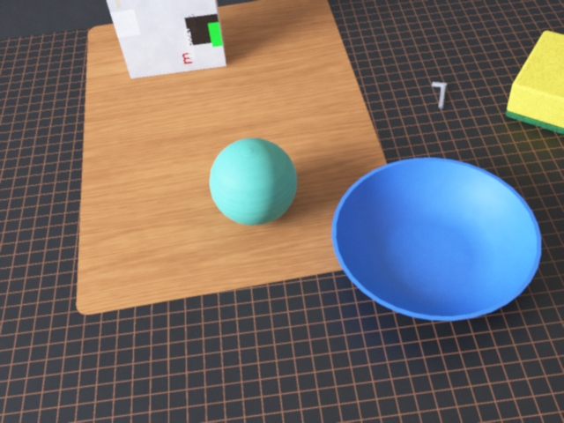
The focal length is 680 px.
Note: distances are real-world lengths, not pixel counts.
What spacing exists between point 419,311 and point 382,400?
6.6 centimetres

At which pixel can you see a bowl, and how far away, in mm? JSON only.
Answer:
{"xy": [436, 239], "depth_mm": 521}

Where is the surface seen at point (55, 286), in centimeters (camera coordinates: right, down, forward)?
(-17.6, 5.8, 52.5)

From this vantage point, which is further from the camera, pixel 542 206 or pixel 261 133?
pixel 261 133

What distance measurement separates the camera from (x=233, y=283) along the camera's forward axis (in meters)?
0.514

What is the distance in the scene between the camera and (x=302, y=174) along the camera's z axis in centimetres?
58.0

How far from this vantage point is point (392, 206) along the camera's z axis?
1.760 feet

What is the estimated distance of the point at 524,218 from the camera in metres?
0.495

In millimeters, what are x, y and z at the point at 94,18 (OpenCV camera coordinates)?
(-642, -663, 2325)

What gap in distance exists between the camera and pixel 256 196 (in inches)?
19.73

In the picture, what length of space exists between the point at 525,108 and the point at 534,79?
1.00 inches

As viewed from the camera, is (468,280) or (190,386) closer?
(190,386)

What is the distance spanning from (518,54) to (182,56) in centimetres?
32.9

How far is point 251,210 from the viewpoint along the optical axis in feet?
1.663

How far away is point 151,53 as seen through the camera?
0.661m

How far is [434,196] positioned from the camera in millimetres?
538

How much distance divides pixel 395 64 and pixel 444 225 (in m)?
0.207

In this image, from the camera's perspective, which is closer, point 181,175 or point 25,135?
point 181,175
